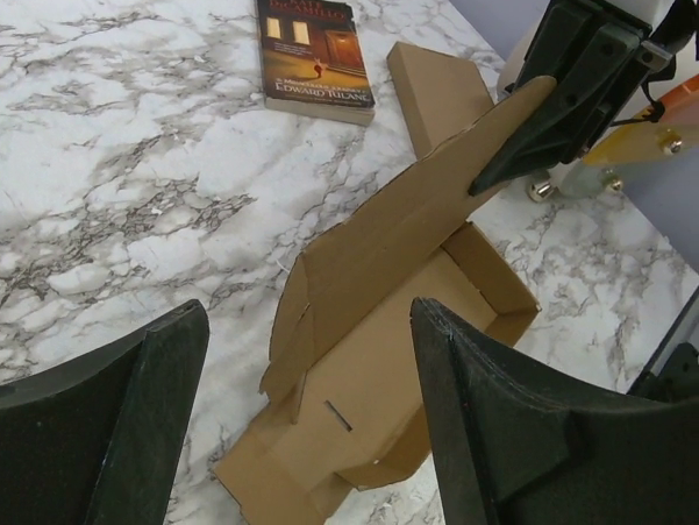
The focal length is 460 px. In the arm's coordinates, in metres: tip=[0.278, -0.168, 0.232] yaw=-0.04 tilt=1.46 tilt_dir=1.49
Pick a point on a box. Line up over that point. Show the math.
Box: at (341, 426)
Where the gripper would land: (205, 435)
Offset right in the image ≈ 0.102 m
Offset up in the image ≈ 0.013 m
Image right, in the arm's axes = (cos(yaw), sin(yaw)) = (cos(-0.04), sin(-0.04)) = (0.999, -0.040)
Image up, in the arm's axes = (-sin(yaw), cos(yaw)) = (0.040, 0.999)
Move = offset right * image right + offset up * image up = 0.102 * (0.999, -0.040) + 0.013 * (0.040, 0.999) = (0.102, 0.009) m
Goal = tip + move = (0.278, -0.168) + (0.102, 0.009) = (0.380, -0.159) m
Length of the move = sqrt(0.102^2 + 0.009^2) = 0.102 m
Lined up before moving (within 0.02 m)? 0.102 >= 0.02, so no
